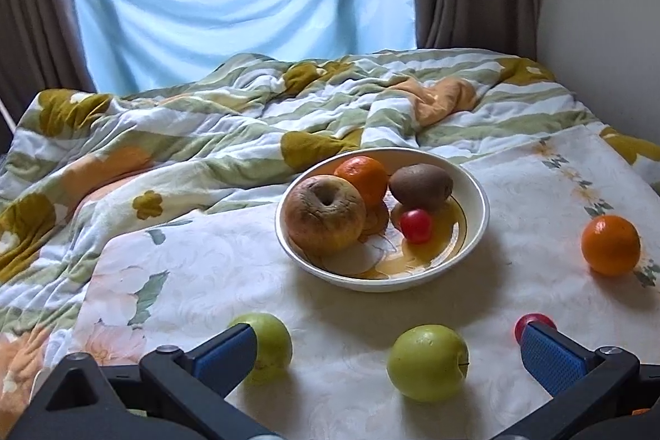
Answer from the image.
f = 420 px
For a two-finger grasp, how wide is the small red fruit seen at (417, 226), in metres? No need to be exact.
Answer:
Approximately 0.03 m.
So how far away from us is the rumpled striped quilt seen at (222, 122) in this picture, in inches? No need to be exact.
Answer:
Approximately 36 in.
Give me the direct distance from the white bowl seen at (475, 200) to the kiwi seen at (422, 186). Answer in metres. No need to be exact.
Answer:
Approximately 0.05 m.
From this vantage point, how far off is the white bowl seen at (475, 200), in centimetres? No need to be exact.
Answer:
Approximately 39 cm.
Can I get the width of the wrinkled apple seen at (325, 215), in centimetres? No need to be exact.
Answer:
Approximately 7 cm.
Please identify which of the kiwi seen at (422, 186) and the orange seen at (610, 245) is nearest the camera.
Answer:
The orange.
